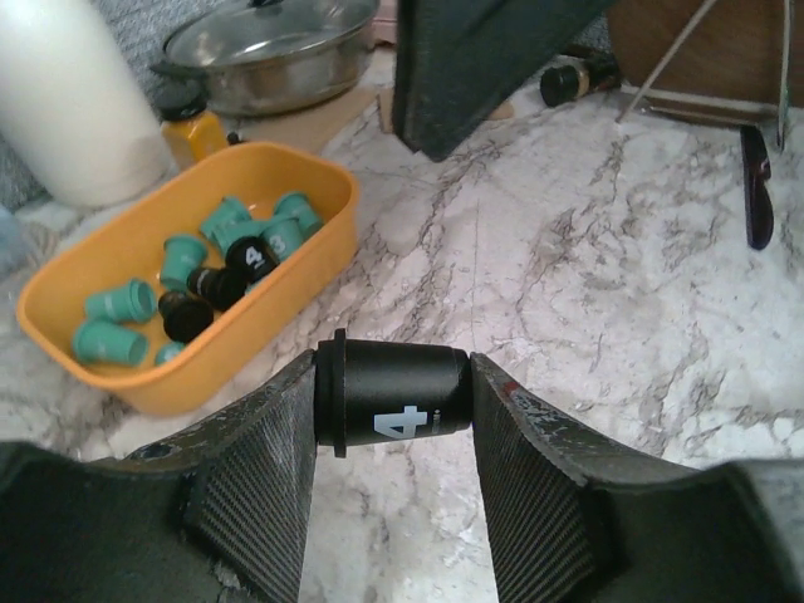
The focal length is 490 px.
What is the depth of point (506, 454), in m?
0.096
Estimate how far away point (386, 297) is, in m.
0.397
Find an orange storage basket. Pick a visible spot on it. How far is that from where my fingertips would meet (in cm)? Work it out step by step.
Where the fingertips would meet: pixel (380, 362), depth ≈ 15.0 cm
Orange storage basket: pixel (255, 172), depth ≈ 45.9 cm
Ahead = object depth - fingertip depth = 45.9 - 15.0 = 30.9 cm
Right of the fingertips ≈ -13.0 cm
Down from the fingertips ≈ -14.0 cm
Straight-line distance = √(ahead² + right² + down²) = √(30.9² + (-13.0)² + (-14.0)²) = 36.3 cm
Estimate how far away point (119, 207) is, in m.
0.511
